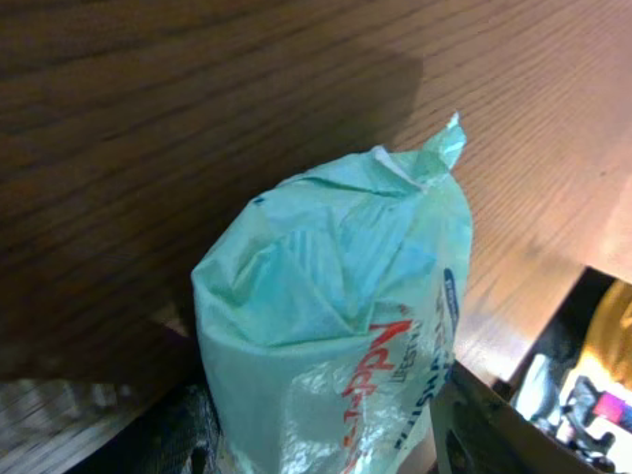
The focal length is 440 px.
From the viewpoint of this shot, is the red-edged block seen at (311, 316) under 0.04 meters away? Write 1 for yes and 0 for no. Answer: I can't spot any red-edged block.
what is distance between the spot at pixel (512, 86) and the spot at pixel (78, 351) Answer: Around 0.164 meters.
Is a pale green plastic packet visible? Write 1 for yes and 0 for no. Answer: 1
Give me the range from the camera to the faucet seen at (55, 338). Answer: I don't see any faucet in this image.
